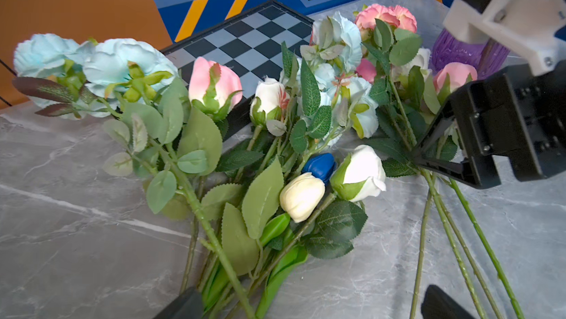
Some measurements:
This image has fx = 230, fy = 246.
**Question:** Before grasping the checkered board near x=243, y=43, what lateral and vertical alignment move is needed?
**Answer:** Left 0.107 m and up 0.091 m

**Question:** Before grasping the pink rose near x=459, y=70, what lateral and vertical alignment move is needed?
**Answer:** Right 0.194 m and up 0.061 m

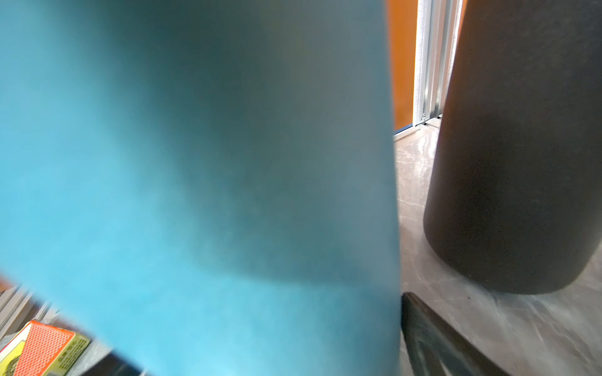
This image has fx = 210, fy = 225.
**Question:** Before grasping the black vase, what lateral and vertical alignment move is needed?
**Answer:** Right 0.127 m and up 0.018 m

